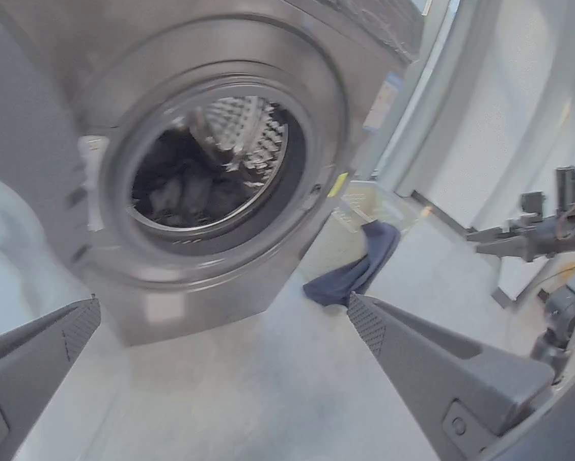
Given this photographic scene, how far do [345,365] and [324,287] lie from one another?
9.94 inches

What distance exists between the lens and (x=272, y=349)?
0.744 meters

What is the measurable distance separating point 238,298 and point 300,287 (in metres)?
0.403

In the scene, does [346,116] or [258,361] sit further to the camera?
[258,361]

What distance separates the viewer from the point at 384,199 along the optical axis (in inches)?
44.44

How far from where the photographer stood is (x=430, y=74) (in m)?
1.740

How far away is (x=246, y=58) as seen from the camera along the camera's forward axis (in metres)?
0.246

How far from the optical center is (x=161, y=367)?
55.5cm

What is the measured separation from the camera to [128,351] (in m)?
0.534

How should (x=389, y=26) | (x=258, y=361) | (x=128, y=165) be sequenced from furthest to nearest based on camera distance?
(x=258, y=361) → (x=389, y=26) → (x=128, y=165)

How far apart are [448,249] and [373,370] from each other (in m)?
1.469

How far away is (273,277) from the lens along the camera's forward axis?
0.653 meters

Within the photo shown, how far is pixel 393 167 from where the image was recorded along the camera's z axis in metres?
2.208

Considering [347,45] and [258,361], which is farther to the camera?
[258,361]

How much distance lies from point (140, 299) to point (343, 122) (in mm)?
458

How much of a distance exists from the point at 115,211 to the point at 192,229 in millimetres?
207

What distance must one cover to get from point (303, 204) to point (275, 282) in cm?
25.4

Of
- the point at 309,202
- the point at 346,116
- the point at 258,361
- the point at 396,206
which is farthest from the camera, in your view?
the point at 396,206

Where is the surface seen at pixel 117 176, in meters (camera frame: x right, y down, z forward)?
(-0.184, -0.054, 0.247)

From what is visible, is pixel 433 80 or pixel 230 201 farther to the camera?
pixel 433 80

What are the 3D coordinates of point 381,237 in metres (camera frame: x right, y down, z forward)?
(0.271, 0.027, 0.782)

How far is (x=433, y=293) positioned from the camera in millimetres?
1357

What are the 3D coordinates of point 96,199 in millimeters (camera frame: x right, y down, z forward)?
(-215, -27, 250)
